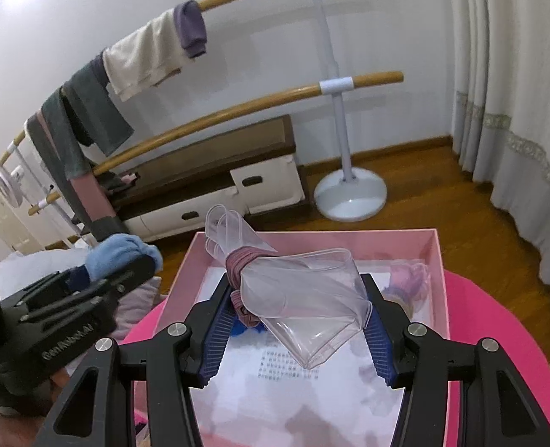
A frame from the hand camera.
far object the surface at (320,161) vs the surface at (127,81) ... The surface at (320,161)
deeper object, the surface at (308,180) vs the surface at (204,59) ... The surface at (308,180)
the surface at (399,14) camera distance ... 93cm
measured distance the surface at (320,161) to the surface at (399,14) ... 107cm
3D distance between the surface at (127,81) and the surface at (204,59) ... 46cm
